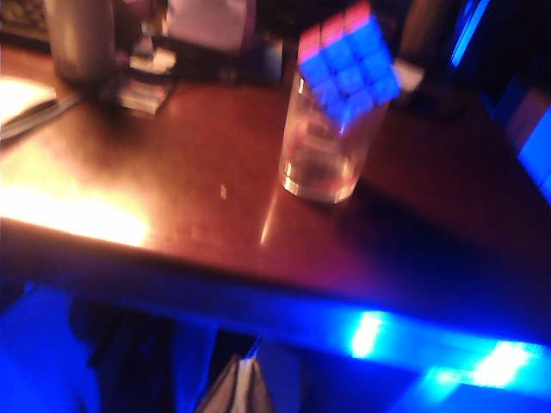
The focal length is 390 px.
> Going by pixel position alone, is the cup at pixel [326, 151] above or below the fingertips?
Above.
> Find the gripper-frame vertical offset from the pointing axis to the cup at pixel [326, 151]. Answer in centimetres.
3.3 cm down.
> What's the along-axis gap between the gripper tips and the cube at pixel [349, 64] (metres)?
~0.228 m.
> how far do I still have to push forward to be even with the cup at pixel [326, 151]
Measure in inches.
~9.1 in.
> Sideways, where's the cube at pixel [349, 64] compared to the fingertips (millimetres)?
54 mm to the right.
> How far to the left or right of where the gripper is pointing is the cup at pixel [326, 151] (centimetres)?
4.2 cm to the right.
